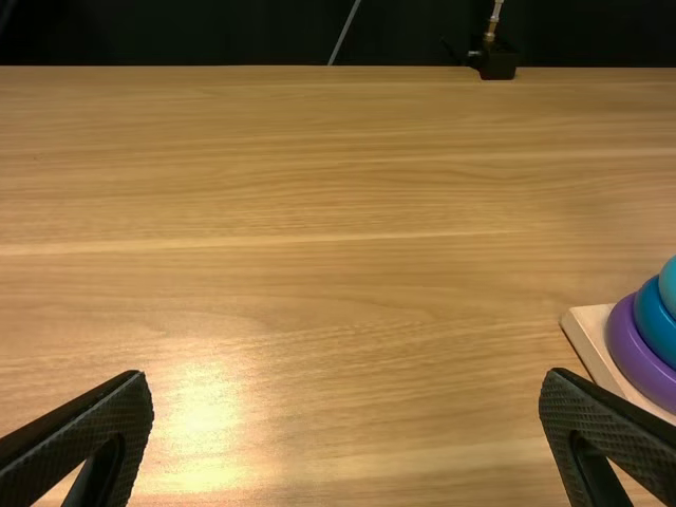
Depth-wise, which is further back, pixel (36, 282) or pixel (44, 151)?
Pixel (44, 151).

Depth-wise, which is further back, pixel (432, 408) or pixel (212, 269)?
Pixel (212, 269).

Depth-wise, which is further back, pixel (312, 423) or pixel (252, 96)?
Pixel (252, 96).

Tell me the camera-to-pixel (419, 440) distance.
0.206 m.

